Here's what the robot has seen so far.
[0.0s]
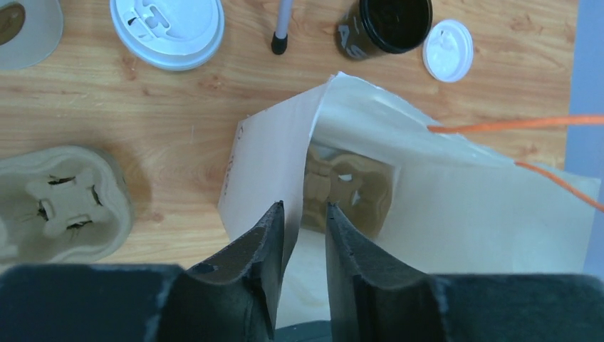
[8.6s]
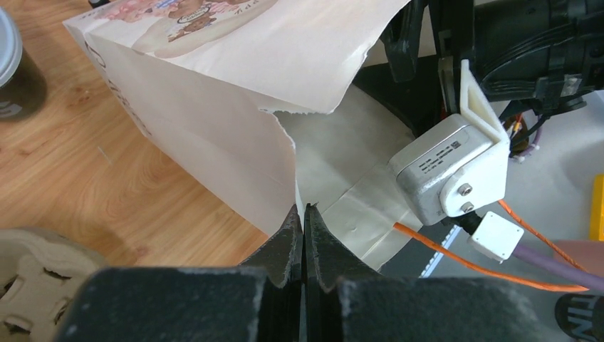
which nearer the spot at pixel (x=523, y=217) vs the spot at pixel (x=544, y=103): The spot at pixel (x=544, y=103).
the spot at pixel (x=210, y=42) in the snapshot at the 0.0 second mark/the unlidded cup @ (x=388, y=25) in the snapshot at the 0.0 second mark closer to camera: The spot at pixel (x=210, y=42) in the snapshot at the 0.0 second mark.
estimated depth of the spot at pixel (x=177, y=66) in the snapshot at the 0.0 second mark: 267 mm.
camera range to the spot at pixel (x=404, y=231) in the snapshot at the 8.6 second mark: 214 mm.
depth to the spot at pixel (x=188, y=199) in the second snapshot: 330 mm.
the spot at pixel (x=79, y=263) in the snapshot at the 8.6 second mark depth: 228 mm.
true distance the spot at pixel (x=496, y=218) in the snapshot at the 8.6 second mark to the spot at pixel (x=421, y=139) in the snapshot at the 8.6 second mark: 57 mm.
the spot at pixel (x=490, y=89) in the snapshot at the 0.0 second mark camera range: 533 mm.
